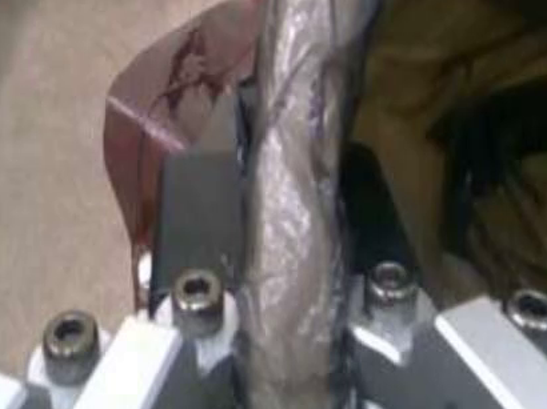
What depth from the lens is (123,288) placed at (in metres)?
0.558

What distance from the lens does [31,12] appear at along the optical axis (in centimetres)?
81.7

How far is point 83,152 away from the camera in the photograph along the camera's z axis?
0.660 metres

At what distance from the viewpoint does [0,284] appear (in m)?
0.558

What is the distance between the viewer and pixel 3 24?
0.798m

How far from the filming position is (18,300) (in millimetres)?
549

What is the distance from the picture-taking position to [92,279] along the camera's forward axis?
564 mm
